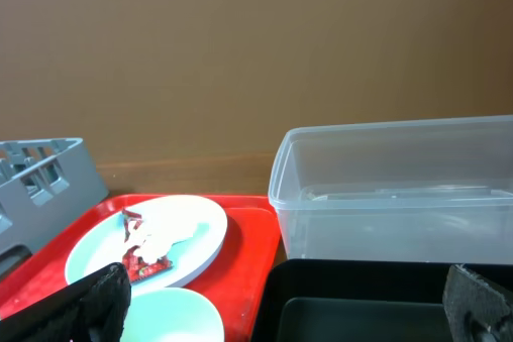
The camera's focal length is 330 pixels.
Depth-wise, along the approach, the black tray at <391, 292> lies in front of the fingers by 5.8in.
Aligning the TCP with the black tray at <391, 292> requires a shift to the right.
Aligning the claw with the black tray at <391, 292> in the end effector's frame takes 3.7in to the right and 6.3in down.
